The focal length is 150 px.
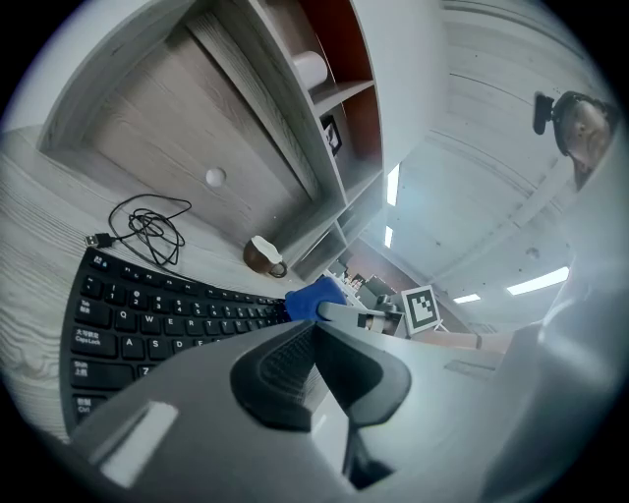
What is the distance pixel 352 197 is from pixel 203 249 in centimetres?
46.3

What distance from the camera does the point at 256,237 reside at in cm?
37.7

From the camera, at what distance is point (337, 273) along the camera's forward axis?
9.389 feet

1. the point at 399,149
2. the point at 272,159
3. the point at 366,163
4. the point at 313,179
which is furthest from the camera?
the point at 399,149

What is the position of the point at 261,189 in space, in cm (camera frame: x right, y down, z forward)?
(-15.1, -18.1, 40.7)

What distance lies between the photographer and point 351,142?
481mm

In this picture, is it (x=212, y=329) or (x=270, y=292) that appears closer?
(x=212, y=329)

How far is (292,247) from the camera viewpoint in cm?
51.6

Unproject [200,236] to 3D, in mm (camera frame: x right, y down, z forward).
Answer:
(-241, -30, 270)

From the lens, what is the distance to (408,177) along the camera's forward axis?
2232mm

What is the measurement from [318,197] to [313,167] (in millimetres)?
135

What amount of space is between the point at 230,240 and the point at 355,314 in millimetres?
378

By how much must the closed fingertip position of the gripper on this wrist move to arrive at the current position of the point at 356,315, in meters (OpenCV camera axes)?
(0.055, 0.042, 0.091)

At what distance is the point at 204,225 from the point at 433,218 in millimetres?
3427

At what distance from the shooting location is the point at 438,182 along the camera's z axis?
179.2 cm

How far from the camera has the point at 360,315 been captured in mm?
199

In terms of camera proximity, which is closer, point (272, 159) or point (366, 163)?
point (272, 159)

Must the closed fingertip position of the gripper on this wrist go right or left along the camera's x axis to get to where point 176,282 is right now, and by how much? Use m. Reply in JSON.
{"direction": "left", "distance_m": 0.142}

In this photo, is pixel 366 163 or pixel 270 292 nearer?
pixel 270 292

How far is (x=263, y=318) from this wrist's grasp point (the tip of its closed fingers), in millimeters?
129

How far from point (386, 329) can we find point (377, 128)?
1.706ft

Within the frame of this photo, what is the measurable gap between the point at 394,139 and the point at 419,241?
3.462 metres

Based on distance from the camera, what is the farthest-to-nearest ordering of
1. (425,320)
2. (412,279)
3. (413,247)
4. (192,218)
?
(412,279) → (413,247) → (192,218) → (425,320)

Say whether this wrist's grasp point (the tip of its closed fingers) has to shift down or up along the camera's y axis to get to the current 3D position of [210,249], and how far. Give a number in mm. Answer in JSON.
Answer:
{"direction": "up", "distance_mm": 56}

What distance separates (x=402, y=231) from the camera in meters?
3.595

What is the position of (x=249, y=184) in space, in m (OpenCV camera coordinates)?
(-0.177, -0.184, 0.373)

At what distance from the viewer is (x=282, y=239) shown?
21.45 inches
